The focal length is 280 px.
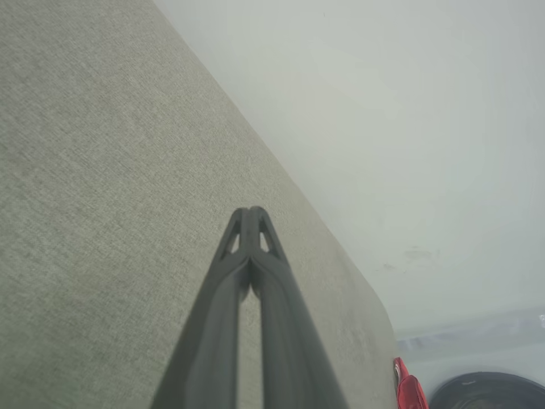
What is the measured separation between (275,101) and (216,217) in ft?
1.42

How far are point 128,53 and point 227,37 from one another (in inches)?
13.71

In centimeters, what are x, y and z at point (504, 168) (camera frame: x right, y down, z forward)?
(56.2, -8.6, 67.7)

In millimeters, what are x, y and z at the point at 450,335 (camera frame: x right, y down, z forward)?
(745, 549, 1190)

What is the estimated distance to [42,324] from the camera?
0.13m

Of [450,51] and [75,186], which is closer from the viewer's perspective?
[75,186]

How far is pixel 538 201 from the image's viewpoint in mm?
728

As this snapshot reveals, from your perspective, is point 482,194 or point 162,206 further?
point 482,194

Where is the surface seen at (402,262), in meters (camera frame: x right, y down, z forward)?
(0.416, 0.186, 0.915)

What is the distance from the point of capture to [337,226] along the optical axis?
0.84 m

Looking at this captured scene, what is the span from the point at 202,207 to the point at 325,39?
1.495 feet

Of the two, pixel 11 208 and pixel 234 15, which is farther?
pixel 234 15

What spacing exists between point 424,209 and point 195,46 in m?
0.70

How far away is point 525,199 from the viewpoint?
72.7 cm

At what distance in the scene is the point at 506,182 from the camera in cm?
69.9

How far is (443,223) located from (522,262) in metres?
0.34

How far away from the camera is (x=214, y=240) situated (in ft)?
0.80

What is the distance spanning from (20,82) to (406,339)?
4.766 feet

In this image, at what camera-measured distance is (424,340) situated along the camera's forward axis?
4.005 ft

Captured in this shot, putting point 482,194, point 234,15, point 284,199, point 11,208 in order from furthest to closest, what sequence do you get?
point 482,194, point 234,15, point 284,199, point 11,208

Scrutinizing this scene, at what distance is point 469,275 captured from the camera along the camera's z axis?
93.4cm

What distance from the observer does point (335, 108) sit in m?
0.61

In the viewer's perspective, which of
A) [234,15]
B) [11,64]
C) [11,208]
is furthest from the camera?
[234,15]
